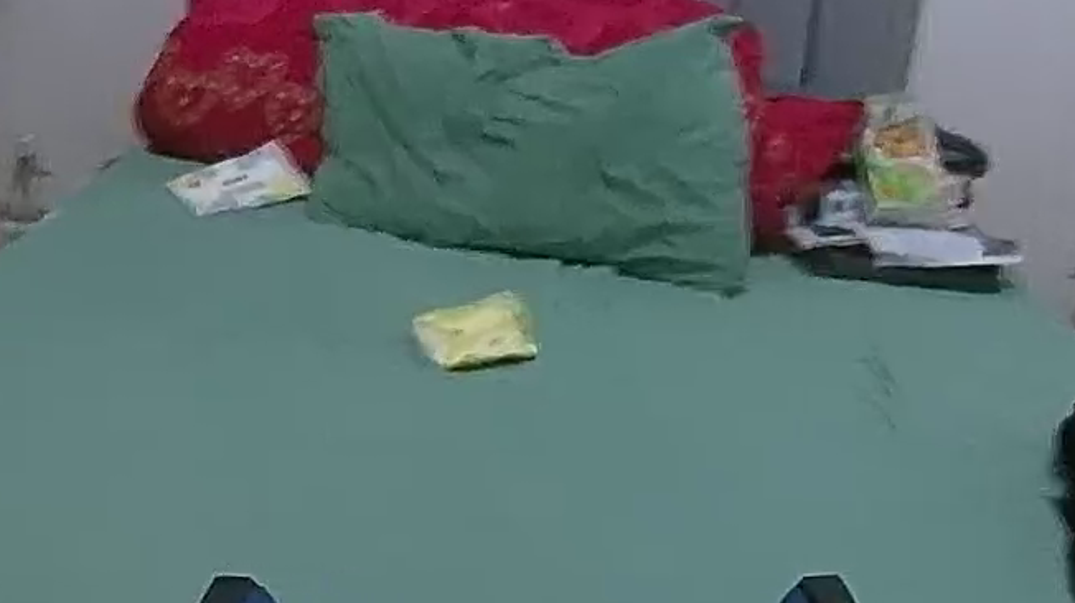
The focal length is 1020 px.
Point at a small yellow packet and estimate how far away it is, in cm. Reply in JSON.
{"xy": [478, 333], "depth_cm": 103.7}
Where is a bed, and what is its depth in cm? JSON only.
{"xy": [624, 536], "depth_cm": 76.4}
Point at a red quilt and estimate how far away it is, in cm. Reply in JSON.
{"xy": [277, 25], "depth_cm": 155.7}
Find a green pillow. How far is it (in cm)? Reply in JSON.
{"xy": [541, 149], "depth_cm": 135.6}
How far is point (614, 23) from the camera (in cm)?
161.0
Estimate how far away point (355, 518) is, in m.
0.74
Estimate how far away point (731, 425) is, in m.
0.95
